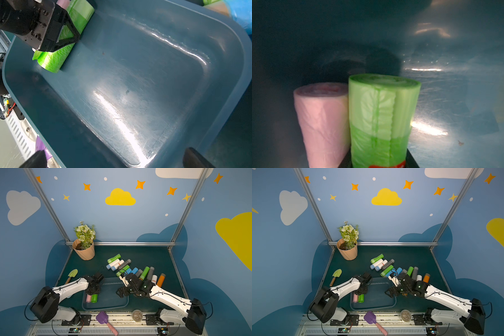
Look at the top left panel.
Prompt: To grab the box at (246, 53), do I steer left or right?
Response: right

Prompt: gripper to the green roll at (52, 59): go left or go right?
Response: left

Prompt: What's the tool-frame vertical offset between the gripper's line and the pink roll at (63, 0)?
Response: 99 mm up

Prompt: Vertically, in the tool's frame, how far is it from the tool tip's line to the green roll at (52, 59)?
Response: 4 mm up

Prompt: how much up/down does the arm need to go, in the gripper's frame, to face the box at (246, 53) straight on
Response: 52 mm up

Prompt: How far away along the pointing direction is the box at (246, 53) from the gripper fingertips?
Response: around 65 mm

